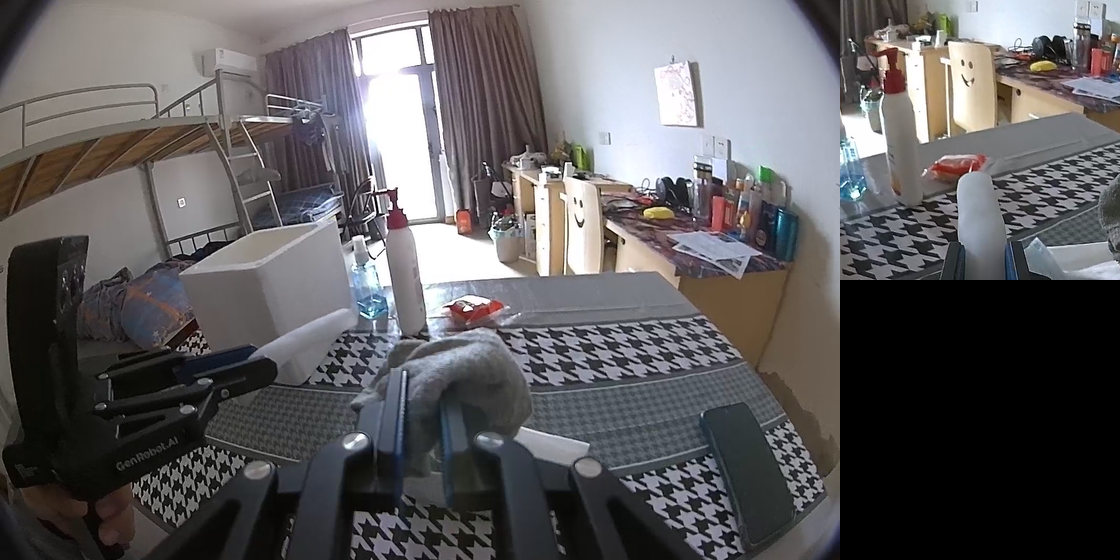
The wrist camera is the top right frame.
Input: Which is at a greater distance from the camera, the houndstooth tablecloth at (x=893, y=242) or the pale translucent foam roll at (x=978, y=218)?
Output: houndstooth tablecloth
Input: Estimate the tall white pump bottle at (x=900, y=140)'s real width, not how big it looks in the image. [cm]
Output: 3.8
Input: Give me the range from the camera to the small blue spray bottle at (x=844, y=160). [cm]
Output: 36.2
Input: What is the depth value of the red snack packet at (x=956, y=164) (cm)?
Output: 43.2
